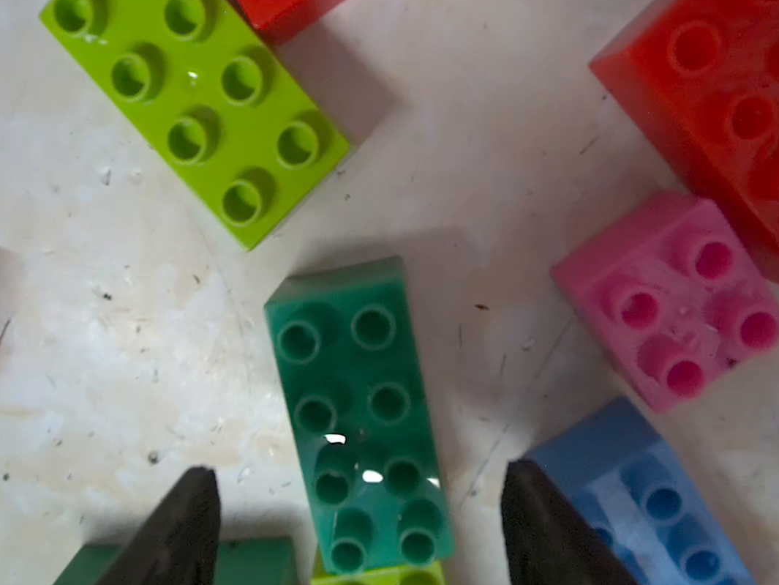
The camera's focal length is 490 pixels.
Q: Find the gripper displacement, left-right and up-down in the camera view, that aligns it with the dark green eight-stud plastic block at column 355, row 375. (Unit: cm)
A: 0.0 to the left and 1.5 up
Q: how far is the dark green eight-stud plastic block at column 355, row 375 in front of gripper along the direction its pointing
(Unit: cm) Just the number.
A: 1.8
